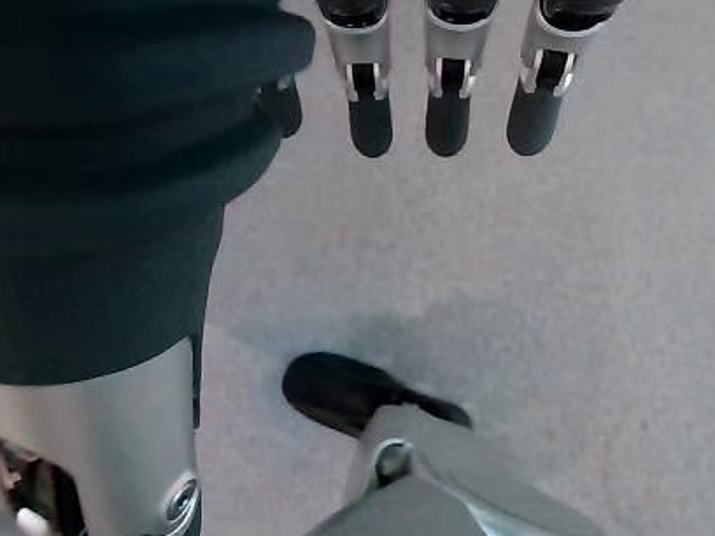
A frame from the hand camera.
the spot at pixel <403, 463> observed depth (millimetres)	296
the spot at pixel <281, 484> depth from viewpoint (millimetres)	557
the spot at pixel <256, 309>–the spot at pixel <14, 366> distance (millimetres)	503
